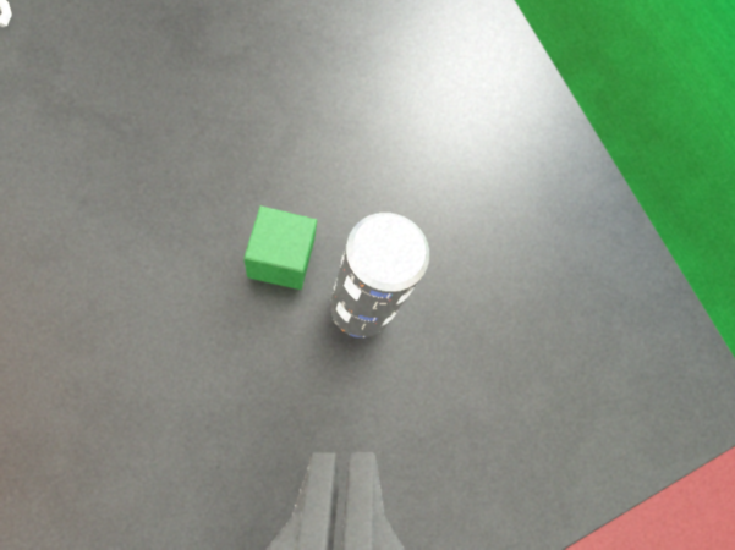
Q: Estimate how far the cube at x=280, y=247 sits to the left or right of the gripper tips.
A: left 6.9 cm
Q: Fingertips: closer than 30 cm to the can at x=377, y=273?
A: yes
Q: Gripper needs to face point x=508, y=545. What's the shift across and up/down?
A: right 10.4 cm, down 25.9 cm
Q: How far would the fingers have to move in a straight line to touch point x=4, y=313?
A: 38.9 cm
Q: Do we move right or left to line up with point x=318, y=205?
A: left
